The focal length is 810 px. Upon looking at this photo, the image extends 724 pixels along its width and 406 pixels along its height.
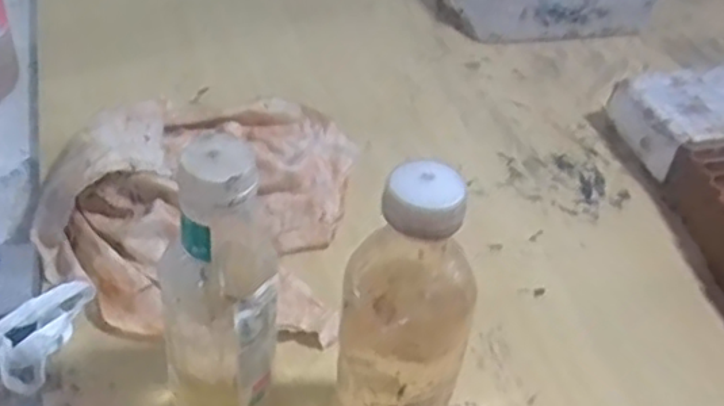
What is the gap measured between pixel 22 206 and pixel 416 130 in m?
0.362

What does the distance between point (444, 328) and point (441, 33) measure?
0.552m

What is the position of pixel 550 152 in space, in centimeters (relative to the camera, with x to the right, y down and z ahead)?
(17.7, -4.8, 77.7)

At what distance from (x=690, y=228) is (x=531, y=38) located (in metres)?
0.311

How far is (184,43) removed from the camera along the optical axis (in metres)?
0.851

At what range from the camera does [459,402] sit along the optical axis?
55.3 cm

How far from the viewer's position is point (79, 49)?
2.750 feet

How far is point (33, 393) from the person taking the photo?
20.46 inches

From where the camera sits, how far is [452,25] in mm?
921

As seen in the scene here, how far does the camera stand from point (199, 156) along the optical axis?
1.315ft

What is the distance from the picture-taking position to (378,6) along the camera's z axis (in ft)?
3.113

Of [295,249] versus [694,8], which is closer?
[295,249]

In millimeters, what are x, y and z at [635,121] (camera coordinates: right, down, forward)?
(256, -77, 777)

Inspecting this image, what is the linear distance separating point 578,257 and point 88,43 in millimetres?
540

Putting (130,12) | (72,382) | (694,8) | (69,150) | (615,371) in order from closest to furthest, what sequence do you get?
1. (72,382)
2. (615,371)
3. (69,150)
4. (130,12)
5. (694,8)

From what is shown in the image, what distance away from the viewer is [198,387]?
1.634ft

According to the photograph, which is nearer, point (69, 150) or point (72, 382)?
point (72, 382)

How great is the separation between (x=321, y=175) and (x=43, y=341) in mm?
262

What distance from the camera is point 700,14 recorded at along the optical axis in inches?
41.02

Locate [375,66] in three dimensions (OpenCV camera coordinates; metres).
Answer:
(0.014, -0.144, 0.862)

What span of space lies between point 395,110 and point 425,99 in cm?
3.4

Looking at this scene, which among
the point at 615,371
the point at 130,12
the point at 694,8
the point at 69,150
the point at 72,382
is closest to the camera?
the point at 72,382

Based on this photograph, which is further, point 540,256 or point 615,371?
point 540,256
